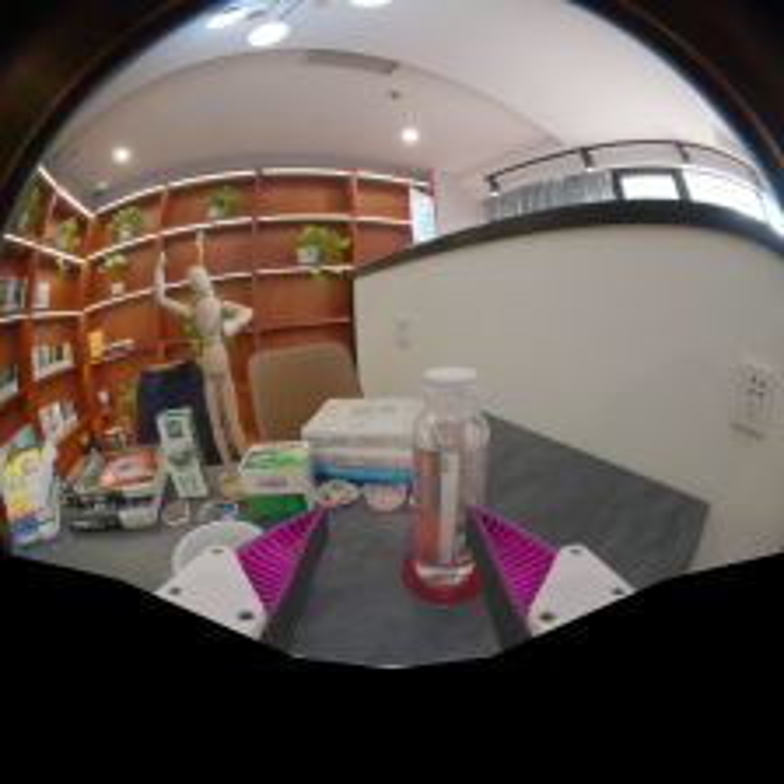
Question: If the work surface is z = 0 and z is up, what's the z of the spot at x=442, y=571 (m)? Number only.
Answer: 0.033

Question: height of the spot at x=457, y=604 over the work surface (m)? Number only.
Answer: 0.000

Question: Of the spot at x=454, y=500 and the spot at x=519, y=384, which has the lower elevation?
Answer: spot at x=519, y=384

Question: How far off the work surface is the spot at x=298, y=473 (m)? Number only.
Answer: 0.062

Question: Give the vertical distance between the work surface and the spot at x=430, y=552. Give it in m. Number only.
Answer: 0.054

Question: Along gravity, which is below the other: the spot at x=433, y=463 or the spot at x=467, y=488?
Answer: spot at x=467, y=488

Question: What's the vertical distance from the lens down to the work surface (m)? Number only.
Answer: 0.244

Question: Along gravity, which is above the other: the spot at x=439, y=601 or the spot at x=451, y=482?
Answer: spot at x=451, y=482

